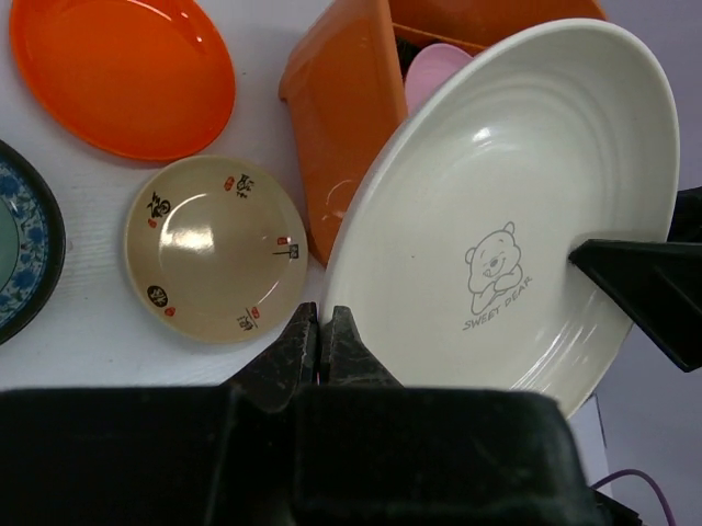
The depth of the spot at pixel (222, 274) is 353 mm.
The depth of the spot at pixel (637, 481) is 685 mm.
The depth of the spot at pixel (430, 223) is 163 mm.
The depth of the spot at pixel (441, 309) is 185 mm.
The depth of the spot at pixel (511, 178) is 175 mm.
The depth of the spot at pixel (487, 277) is 192 mm.
